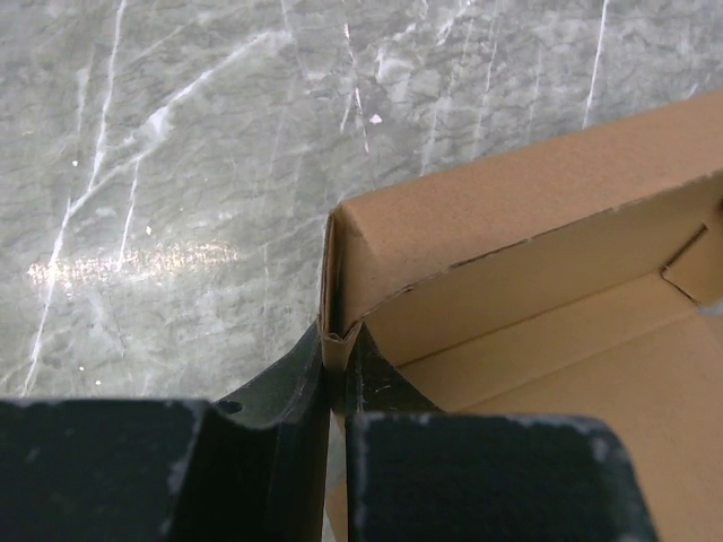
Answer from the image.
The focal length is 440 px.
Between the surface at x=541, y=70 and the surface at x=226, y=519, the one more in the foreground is the surface at x=226, y=519.
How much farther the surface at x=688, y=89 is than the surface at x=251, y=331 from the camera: 3.1 inches.
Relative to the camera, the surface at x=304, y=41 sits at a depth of 10.2 inches.
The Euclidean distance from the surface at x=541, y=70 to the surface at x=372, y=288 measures 10.5 inches.
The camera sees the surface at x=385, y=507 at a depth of 1.2 inches.
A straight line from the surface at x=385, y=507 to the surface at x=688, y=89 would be 15.7 inches long.
